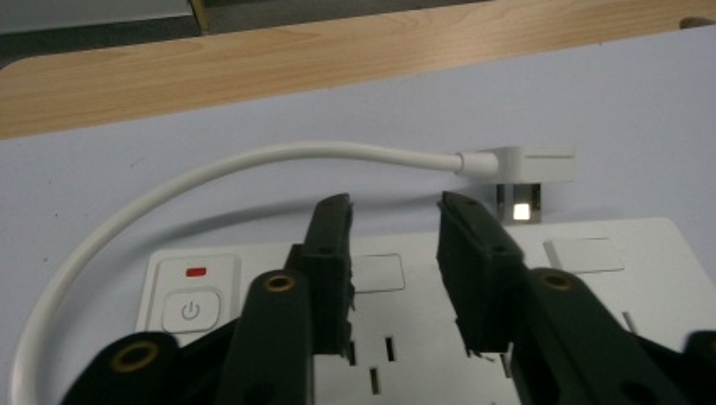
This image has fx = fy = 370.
Pixel (154,211) — depth (mm)?
Answer:
170
Need depth of the power button near (189,309) from the camera. Answer in mm.
Answer:
121
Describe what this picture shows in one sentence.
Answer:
A dark two-fingered gripper is held open over a white power strip, with a curved white cable and its connector behind it on a pale surface.
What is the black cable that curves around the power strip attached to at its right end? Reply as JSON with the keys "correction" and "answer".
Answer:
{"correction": "The cable is white, not black.", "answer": "a white connector with a metal end"}
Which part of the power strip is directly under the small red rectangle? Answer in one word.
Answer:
Button
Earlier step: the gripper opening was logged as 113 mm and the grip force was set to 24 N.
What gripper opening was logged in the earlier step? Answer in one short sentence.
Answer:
The gripper opening was logged as 113 mm.
